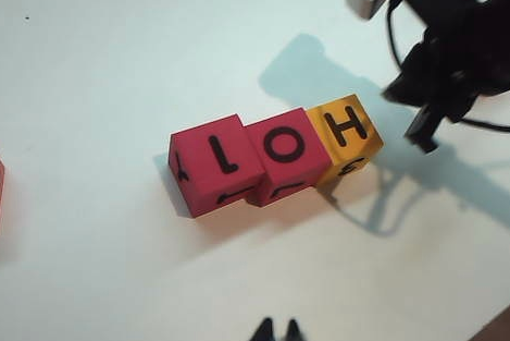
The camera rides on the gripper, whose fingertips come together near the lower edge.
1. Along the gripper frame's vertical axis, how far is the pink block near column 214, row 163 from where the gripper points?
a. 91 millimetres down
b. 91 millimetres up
a.
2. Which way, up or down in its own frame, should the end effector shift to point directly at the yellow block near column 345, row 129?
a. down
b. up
a.
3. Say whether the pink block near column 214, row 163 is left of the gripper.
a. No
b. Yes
b.
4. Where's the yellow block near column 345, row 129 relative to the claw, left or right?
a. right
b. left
a.
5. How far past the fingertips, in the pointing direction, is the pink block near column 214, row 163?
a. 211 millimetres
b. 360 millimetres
a.
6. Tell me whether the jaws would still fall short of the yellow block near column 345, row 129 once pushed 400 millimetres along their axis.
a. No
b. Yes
a.
